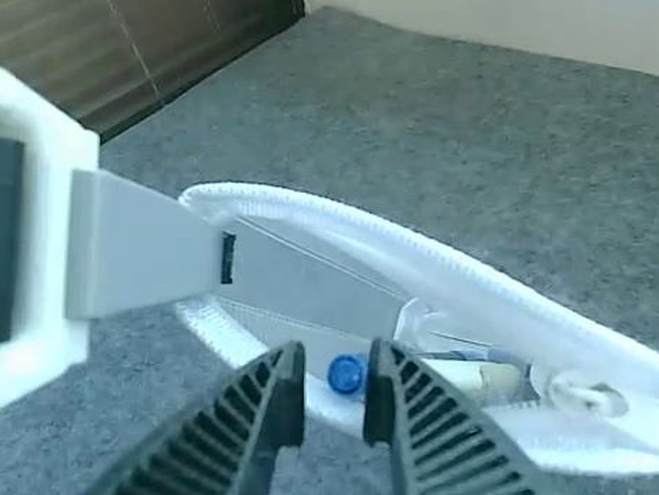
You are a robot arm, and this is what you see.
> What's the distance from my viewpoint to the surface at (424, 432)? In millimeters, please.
99 millimeters.
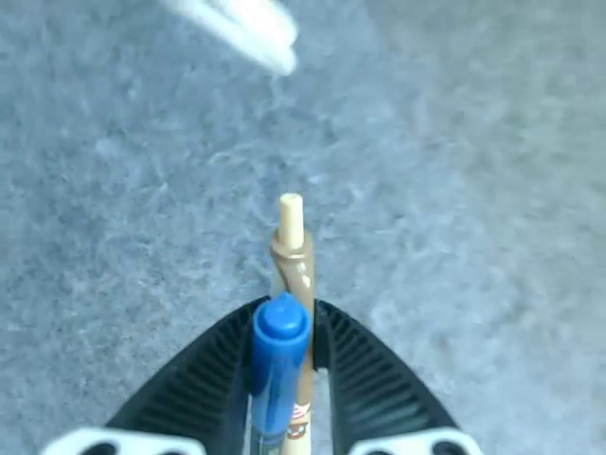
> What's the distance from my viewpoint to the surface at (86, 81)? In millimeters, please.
175 millimeters.
